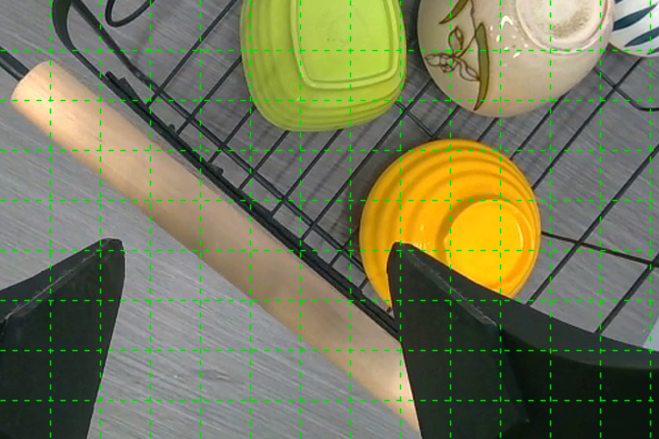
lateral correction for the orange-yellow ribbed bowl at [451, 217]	right
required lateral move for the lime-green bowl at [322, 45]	right
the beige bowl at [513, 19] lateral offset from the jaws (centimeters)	right by 14
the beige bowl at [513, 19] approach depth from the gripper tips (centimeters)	17
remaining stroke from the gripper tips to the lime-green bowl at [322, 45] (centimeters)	16
